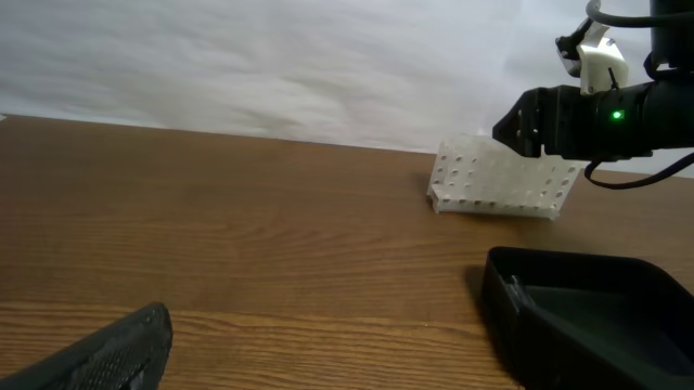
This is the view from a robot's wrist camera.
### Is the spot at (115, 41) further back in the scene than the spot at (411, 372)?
Yes

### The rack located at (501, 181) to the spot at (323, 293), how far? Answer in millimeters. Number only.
284

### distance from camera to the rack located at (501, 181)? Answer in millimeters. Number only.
460

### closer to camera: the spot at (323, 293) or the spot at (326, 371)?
spot at (326, 371)

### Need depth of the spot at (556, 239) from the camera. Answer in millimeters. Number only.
452

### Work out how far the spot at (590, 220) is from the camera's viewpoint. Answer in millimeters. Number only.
504

